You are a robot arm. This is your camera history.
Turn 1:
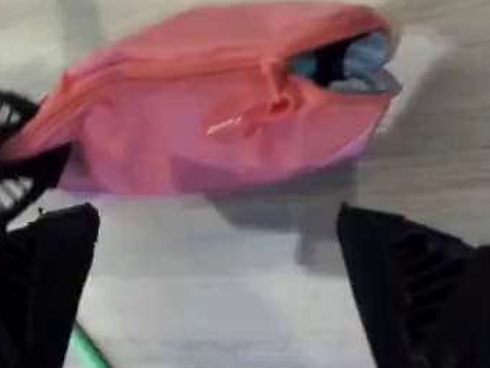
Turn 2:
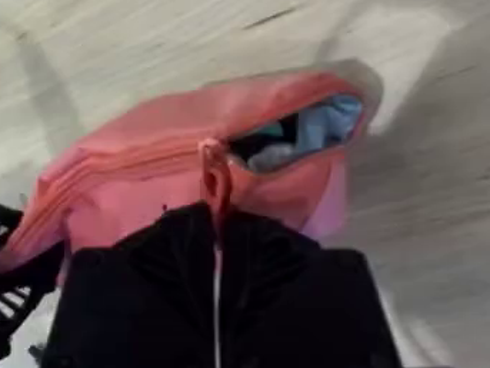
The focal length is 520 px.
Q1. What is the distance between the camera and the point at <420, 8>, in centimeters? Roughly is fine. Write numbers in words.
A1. twenty-six centimetres

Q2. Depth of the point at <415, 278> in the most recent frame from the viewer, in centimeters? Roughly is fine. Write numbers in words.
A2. twenty-nine centimetres

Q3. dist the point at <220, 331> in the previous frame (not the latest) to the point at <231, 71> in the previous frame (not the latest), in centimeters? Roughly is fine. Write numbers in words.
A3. nineteen centimetres

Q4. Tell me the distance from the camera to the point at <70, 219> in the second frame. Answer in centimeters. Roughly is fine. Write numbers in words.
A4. twenty-eight centimetres

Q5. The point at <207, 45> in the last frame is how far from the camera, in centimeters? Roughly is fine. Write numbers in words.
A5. thirty centimetres

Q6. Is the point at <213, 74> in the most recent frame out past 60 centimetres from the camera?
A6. no

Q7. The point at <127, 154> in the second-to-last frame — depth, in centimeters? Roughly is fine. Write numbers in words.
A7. twenty-eight centimetres

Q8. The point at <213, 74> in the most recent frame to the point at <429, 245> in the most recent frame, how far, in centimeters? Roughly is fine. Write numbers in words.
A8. fifteen centimetres

